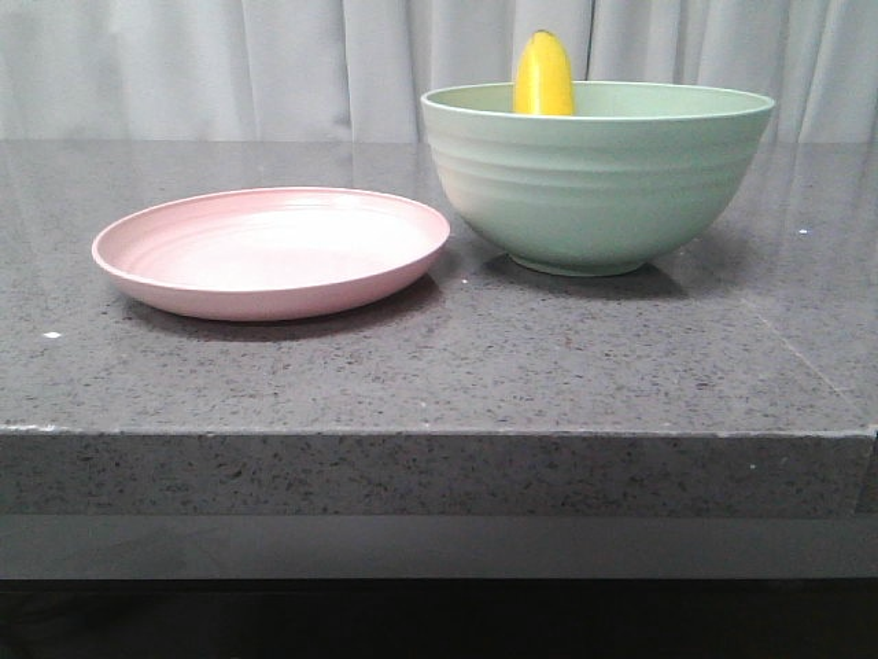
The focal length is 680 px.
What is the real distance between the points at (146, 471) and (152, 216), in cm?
22.2
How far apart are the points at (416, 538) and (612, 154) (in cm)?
19.7
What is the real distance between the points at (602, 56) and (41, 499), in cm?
74.4
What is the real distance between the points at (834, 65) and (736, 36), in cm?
12.6
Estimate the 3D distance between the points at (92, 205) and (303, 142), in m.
0.289
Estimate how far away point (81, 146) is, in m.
0.842
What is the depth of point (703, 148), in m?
0.323
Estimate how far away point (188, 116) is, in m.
0.839
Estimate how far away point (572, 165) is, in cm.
32.2
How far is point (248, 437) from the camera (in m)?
0.252
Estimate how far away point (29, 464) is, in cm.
25.8
